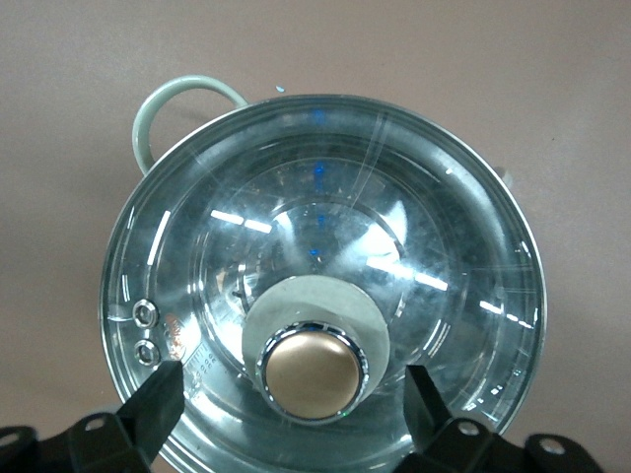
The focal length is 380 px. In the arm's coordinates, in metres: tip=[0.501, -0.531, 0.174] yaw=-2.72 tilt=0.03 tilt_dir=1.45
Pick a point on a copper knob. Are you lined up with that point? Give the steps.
Copper knob: pixel (314, 373)
Spot straight below the gripper: (294, 385)
Error right in the image ≈ 0.009 m
Error up in the image ≈ 0.011 m
Image right, in the arm's axes = (cos(yaw), sin(yaw)) = (cos(-2.72), sin(-2.72)) = (-0.912, -0.409)
Image up, in the arm's axes = (-sin(yaw), cos(yaw)) = (0.409, -0.912)
Move = error right × image right + error up × image up = 0.009 × (-0.912, -0.409) + 0.011 × (0.409, -0.912) = (-0.004, -0.014) m
New position = tip + move = (0.501, -0.531) + (-0.004, -0.014) = (0.497, -0.545) m
Distance to move = √((-0.004)² + (-0.014)²) = 0.015 m
Lined up (within 0.02 m)? 0.015 < 0.02, so yes
